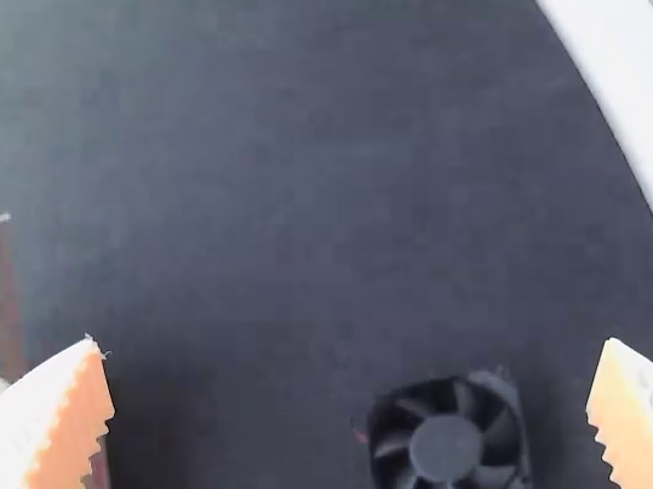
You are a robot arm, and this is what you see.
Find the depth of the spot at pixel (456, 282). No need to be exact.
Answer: about 450 millimeters
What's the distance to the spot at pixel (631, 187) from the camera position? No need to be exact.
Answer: about 458 millimeters
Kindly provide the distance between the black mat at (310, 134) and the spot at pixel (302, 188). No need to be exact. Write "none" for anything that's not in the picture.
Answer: about 52 millimeters
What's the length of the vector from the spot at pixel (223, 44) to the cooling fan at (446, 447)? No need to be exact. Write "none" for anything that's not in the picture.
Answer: about 431 millimeters
